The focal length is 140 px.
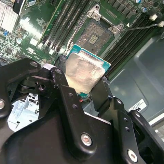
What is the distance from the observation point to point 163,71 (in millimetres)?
215

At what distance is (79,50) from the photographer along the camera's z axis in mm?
134

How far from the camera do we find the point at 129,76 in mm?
270

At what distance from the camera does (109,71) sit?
1.004 feet

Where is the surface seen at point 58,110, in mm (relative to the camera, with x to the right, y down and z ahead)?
(-14, 17, 79)

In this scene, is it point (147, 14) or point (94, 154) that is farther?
point (147, 14)

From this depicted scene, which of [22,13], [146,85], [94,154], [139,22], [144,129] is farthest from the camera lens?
[139,22]

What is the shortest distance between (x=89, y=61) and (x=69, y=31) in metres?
0.14

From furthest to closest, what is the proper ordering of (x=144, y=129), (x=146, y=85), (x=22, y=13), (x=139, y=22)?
(x=139, y=22) > (x=146, y=85) > (x=22, y=13) > (x=144, y=129)

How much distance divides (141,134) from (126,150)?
38 mm

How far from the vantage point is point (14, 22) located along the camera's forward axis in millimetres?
231

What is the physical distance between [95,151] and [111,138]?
2.4cm

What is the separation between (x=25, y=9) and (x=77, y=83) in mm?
129

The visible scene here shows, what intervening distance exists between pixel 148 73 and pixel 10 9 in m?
0.26

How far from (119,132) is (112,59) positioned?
22.2 cm

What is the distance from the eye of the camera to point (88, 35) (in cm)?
25.5

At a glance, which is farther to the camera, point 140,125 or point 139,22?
point 139,22

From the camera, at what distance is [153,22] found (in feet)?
0.81

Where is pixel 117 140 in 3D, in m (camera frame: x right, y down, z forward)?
(0.020, 0.033, 0.077)

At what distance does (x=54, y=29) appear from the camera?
0.24m

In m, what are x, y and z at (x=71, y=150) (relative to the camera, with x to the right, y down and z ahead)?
(-0.004, 0.030, 0.060)

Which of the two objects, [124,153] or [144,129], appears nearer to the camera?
[124,153]

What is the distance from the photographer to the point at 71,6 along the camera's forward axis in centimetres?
22.7
